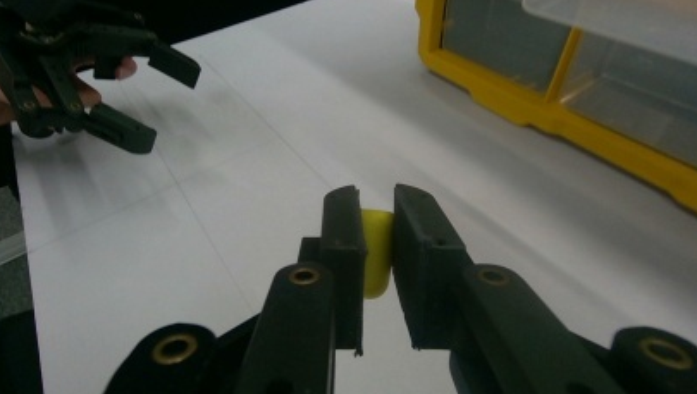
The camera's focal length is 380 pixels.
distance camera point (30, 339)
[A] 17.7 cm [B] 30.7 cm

[B] 30.7 cm

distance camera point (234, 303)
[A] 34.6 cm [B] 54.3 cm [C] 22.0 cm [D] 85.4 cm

[C] 22.0 cm

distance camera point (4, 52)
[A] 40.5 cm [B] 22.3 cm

[B] 22.3 cm

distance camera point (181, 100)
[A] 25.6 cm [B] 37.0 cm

[B] 37.0 cm

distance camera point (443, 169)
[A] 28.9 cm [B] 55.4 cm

[A] 28.9 cm

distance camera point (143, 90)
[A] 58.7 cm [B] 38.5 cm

[B] 38.5 cm

